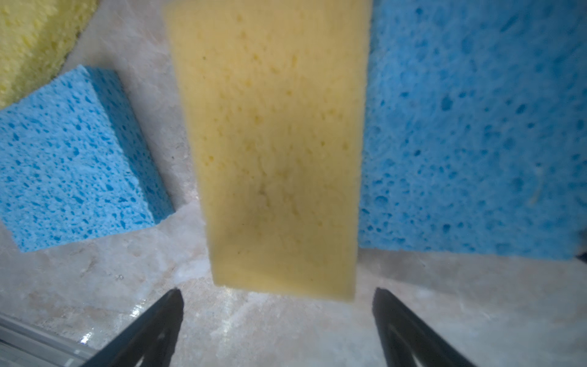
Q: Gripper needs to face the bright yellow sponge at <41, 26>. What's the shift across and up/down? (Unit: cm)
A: left 10.7 cm, up 10.6 cm
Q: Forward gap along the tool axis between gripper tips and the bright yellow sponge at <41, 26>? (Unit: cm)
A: 4.7 cm
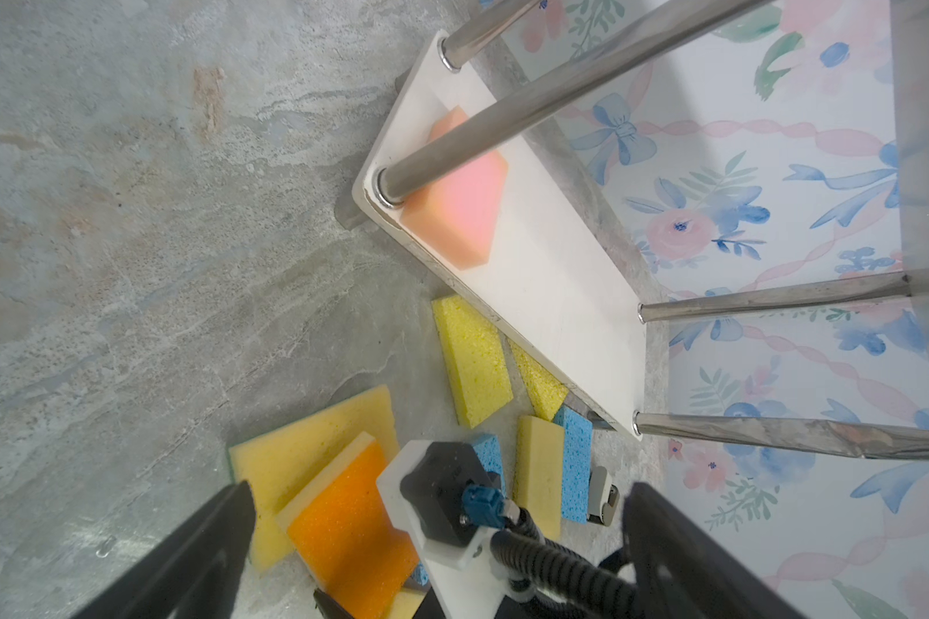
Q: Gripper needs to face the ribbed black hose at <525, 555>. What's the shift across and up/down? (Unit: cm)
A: right 4.2 cm, down 10.9 cm
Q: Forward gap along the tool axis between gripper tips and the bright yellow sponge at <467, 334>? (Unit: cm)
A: 26.0 cm
